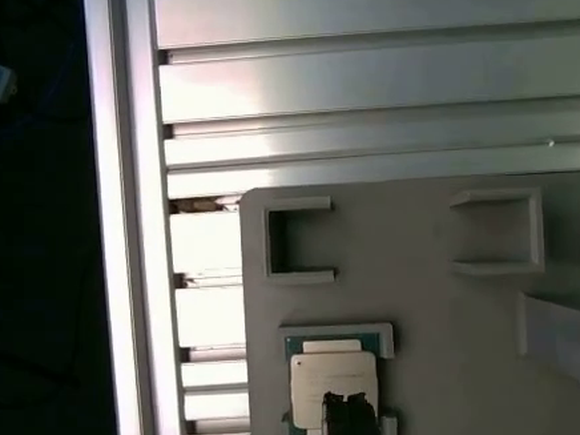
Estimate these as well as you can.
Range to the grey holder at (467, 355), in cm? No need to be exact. 26
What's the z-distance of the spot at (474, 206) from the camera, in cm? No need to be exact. 27
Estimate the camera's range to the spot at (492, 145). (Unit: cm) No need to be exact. 27
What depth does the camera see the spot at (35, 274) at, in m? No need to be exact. 1.14
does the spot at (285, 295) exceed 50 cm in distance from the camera No
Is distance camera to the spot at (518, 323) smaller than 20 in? Yes
